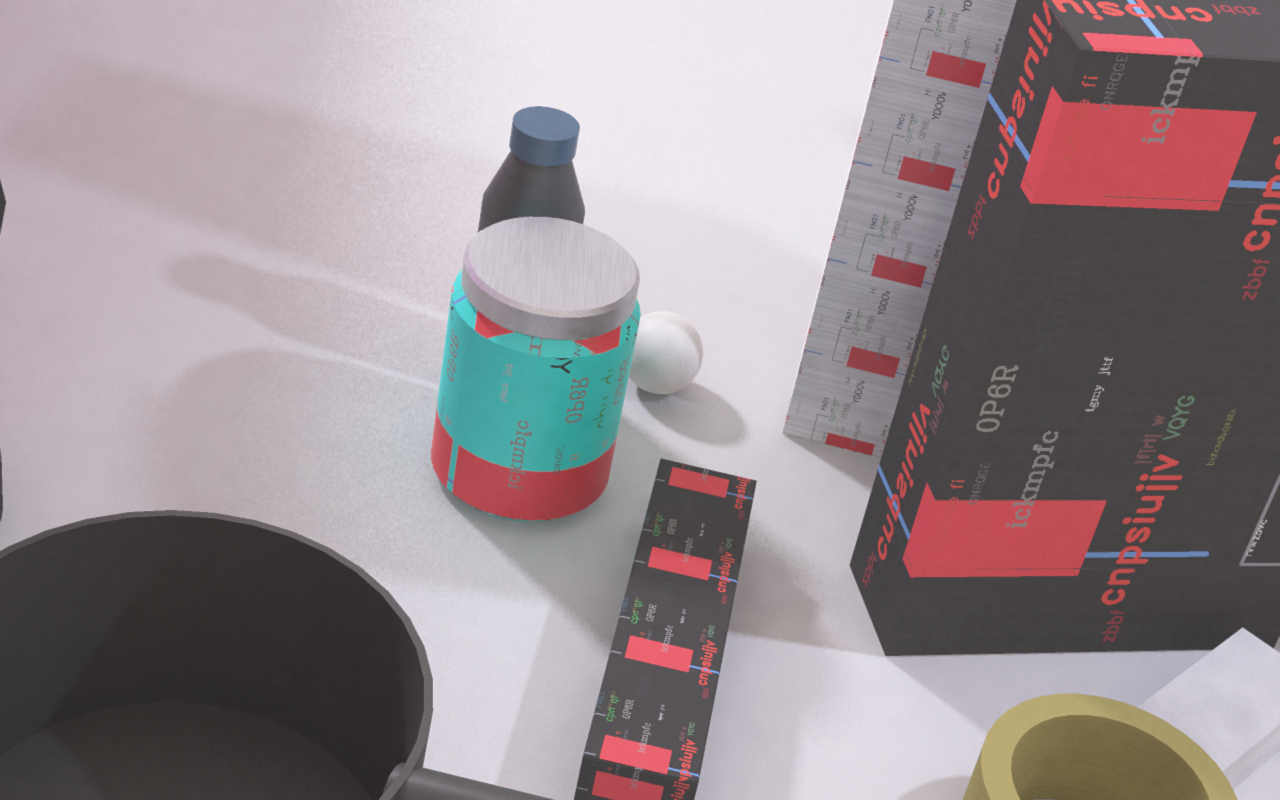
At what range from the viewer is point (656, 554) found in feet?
2.753

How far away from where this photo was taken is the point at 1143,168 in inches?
28.89

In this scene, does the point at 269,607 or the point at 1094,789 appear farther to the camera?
the point at 1094,789

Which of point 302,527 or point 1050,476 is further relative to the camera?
point 302,527

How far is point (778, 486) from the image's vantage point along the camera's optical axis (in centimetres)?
95.0

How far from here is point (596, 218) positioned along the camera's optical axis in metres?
1.112

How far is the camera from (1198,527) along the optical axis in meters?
0.855

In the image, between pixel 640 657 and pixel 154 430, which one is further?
pixel 154 430

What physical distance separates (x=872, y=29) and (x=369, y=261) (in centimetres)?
46.4

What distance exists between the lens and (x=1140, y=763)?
2.606 ft

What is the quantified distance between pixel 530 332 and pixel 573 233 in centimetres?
6.4

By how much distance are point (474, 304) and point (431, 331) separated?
0.160m

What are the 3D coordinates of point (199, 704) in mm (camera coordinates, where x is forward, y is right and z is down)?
(778, -168, 116)

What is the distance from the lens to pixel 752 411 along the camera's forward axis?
0.994 meters

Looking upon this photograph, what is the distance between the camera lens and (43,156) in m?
1.073

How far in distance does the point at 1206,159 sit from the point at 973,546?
7.47 inches

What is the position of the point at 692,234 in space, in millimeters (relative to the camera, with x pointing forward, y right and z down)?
(1115, 29, -90)

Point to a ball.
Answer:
[665,353]
